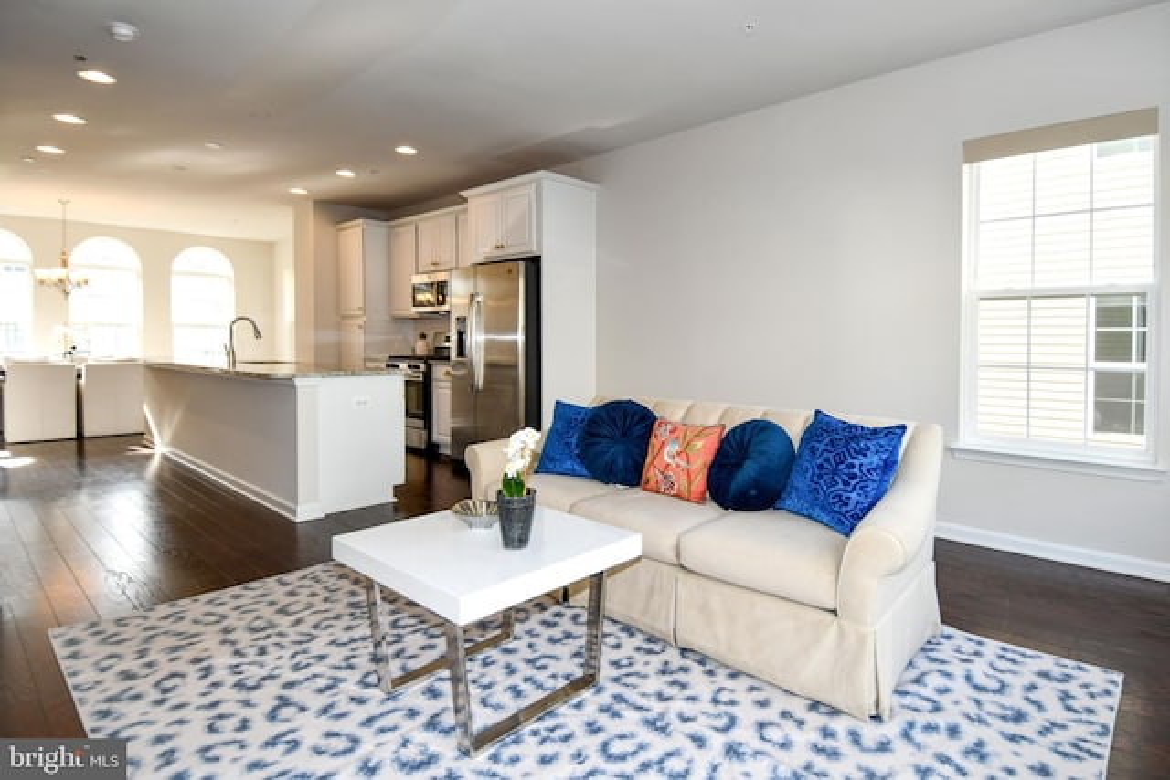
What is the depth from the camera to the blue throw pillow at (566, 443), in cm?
334.8
